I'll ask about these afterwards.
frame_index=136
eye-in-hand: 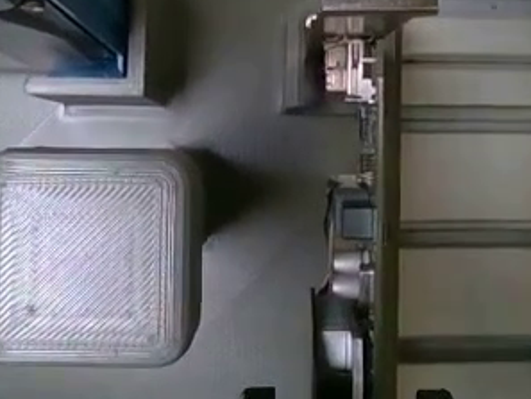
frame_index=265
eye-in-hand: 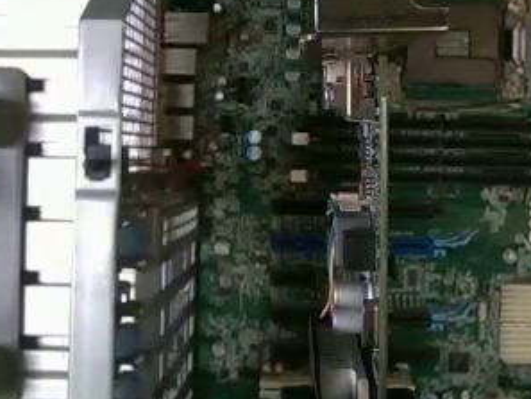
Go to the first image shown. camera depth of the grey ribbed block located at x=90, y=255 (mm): 93
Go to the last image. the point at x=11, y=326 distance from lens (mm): 442
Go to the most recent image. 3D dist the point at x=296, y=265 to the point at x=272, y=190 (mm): 45
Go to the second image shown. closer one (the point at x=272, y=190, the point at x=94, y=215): point at x=94, y=215
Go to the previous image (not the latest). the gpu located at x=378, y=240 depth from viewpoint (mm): 156
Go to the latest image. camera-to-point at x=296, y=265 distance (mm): 410
